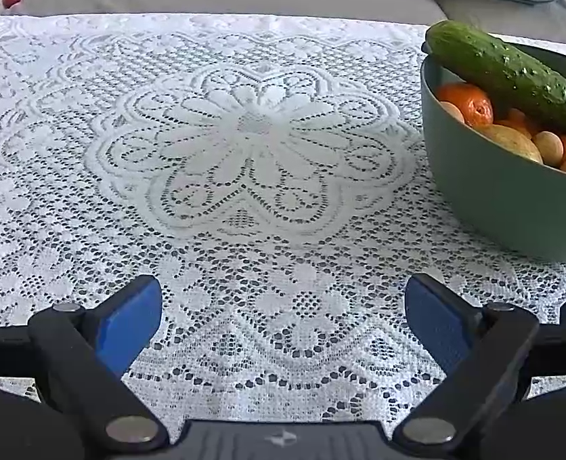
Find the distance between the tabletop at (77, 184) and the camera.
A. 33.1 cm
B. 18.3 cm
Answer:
A. 33.1 cm
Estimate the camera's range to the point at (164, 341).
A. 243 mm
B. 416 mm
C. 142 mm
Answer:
A. 243 mm
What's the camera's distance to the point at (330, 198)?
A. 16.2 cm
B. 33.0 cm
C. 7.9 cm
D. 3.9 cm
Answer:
B. 33.0 cm
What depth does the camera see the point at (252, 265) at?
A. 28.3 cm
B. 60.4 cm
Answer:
A. 28.3 cm
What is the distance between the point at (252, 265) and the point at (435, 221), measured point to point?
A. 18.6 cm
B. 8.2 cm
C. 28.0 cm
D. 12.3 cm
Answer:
D. 12.3 cm
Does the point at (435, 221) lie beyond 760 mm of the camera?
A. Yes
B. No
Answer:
B. No
